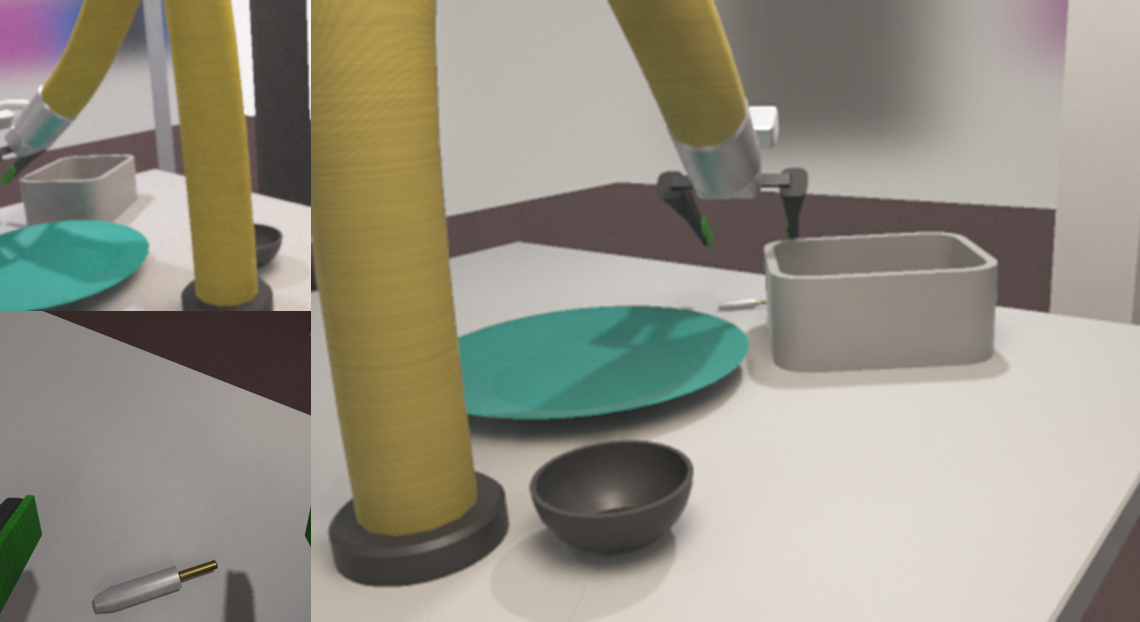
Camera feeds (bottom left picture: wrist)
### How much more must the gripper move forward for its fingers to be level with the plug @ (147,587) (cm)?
2.5 centimetres

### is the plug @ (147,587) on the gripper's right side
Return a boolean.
false

